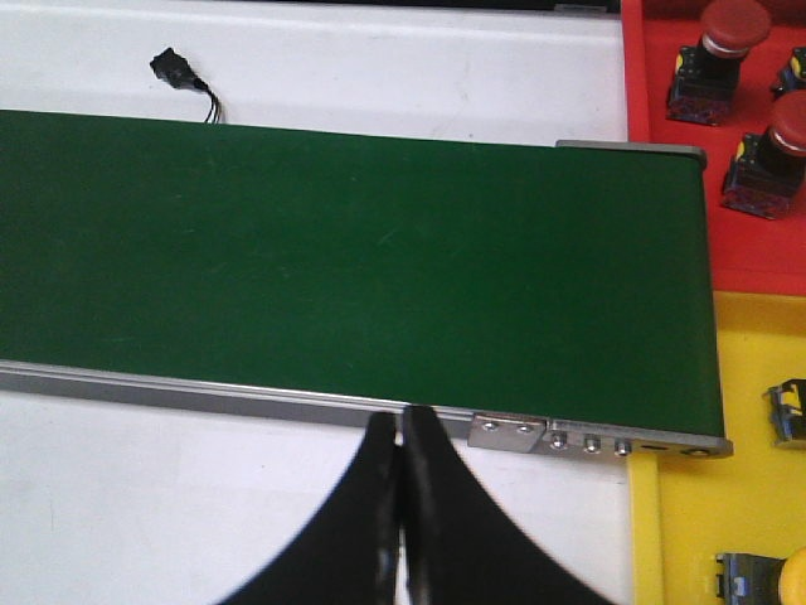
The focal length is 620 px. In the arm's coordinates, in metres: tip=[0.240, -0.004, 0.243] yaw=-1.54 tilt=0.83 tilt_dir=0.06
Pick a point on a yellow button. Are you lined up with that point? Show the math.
Yellow button: pixel (794, 574)
Where the gripper would land if lowered vertically: (425, 539)
Gap right in the image ≈ 0.142 m
Gap up in the image ≈ -0.016 m
Image right, in the arm's axes = (cos(yaw), sin(yaw)) = (cos(-1.54), sin(-1.54)) = (0.031, -1.000)
Image up, in the arm's axes = (-sin(yaw), cos(yaw)) = (1.000, 0.031)
Move = gap right * image right + gap up * image up = 0.142 * (0.031, -1.000) + (-0.016) * (1.000, 0.031) = (-0.012, -0.142) m
Goal = tip + move = (0.240, -0.004) + (-0.012, -0.142) = (0.228, -0.146) m
Length of the move = sqrt((-0.012)^2 + (-0.142)^2) = 0.143 m
Lined up (within 0.02 m)? 0.143 >= 0.02, so no
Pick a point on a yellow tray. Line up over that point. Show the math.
Yellow tray: pixel (698, 509)
Where the gripper would land if lowered vertically: (425, 539)
Gap right in the image ≈ 0.140 m
Gap up in the image ≈ 0.018 m
Image right, in the arm's axes = (cos(yaw), sin(yaw)) = (cos(-1.54), sin(-1.54)) = (0.031, -1.000)
Image up, in the arm's axes = (-sin(yaw), cos(yaw)) = (1.000, 0.031)
Move = gap right * image right + gap up * image up = 0.140 * (0.031, -1.000) + 0.018 * (1.000, 0.031) = (0.022, -0.139) m
Goal = tip + move = (0.240, -0.004) + (0.022, -0.139) = (0.262, -0.143) m
Length of the move = sqrt(0.022^2 + (-0.139)^2) = 0.141 m
Lined up before moving (within 0.02 m)? 0.141 >= 0.02, so no
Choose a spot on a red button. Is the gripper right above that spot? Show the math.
Red button: pixel (737, 24)
Where the gripper would land if lowered vertically: (425, 539)
Gap right in the image ≈ 0.186 m
Gap up in the image ≈ 0.268 m
Image right, in the arm's axes = (cos(yaw), sin(yaw)) = (cos(-1.54), sin(-1.54)) = (0.031, -1.000)
Image up, in the arm's axes = (-sin(yaw), cos(yaw)) = (1.000, 0.031)
Move = gap right * image right + gap up * image up = 0.186 * (0.031, -1.000) + 0.268 * (1.000, 0.031) = (0.274, -0.178) m
Goal = tip + move = (0.240, -0.004) + (0.274, -0.178) = (0.514, -0.182) m
Length of the move = sqrt(0.274^2 + (-0.178)^2) = 0.327 m
Lined up (within 0.02 m)? 0.327 >= 0.02, so no
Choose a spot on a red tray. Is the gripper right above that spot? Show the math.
Red tray: pixel (757, 252)
Where the gripper would land if lowered vertically: (425, 539)
Gap right in the image ≈ 0.205 m
Gap up in the image ≈ 0.164 m
Image right, in the arm's axes = (cos(yaw), sin(yaw)) = (cos(-1.54), sin(-1.54)) = (0.031, -1.000)
Image up, in the arm's axes = (-sin(yaw), cos(yaw)) = (1.000, 0.031)
Move = gap right * image right + gap up * image up = 0.205 * (0.031, -1.000) + 0.164 * (1.000, 0.031) = (0.170, -0.200) m
Goal = tip + move = (0.240, -0.004) + (0.170, -0.200) = (0.410, -0.204) m
Length of the move = sqrt(0.170^2 + (-0.200)^2) = 0.262 m
Lined up (within 0.02 m)? 0.262 >= 0.02, so no
